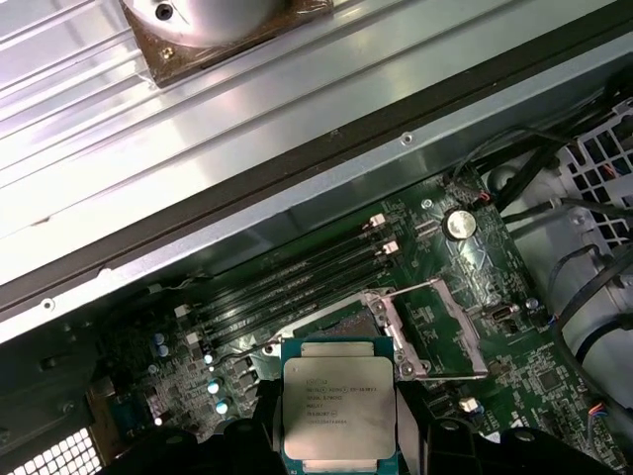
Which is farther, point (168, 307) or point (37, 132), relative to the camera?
point (37, 132)

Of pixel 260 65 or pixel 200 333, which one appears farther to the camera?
pixel 260 65

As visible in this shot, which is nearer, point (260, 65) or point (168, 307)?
point (168, 307)

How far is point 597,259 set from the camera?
0.288 meters

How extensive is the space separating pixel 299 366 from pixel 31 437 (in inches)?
6.23

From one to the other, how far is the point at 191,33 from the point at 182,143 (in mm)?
83

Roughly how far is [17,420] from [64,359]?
0.036 meters

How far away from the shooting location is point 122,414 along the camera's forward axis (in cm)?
26.9

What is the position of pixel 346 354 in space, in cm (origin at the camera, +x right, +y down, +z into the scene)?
(1.2, 4.3, 15.0)

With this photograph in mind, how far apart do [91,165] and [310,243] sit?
18.9 centimetres

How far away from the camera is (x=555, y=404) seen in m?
0.266

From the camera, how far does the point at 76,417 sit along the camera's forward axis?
0.237 m

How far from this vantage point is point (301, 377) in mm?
146

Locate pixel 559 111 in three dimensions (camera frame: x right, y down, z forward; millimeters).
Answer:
(160, -86, 255)

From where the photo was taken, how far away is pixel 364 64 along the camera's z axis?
0.307 meters

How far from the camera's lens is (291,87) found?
12.14 inches

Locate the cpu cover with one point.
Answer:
(435, 332)

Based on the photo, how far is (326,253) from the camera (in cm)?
28.1
